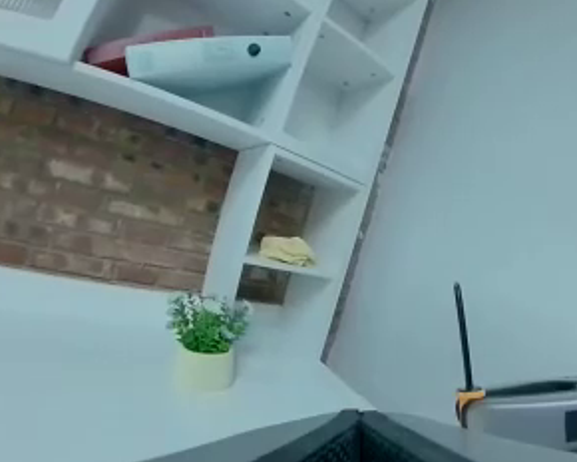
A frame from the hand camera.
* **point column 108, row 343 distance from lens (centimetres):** 61.8
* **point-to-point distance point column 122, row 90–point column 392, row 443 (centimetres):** 67.6
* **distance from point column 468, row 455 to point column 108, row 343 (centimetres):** 74.5
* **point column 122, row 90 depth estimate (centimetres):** 54.5
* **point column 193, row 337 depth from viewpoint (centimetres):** 55.5
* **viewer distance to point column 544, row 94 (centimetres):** 66.9
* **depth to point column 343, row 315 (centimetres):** 122.9
